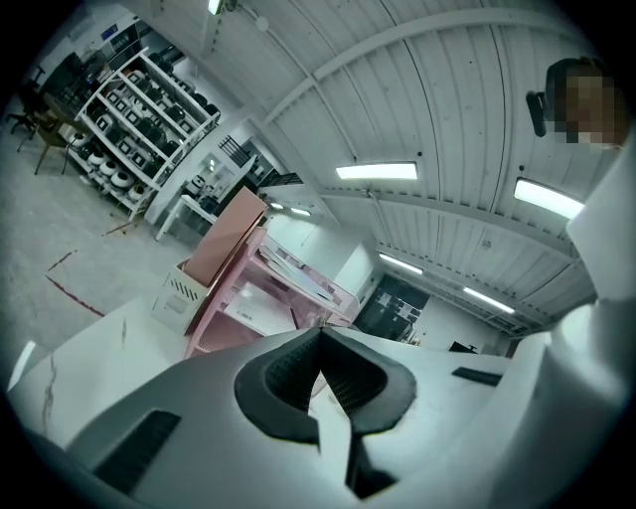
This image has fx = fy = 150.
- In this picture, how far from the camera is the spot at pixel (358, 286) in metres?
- 4.23 metres
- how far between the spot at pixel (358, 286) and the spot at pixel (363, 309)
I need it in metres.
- 0.94 metres
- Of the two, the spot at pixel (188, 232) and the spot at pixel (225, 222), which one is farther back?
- the spot at pixel (188, 232)
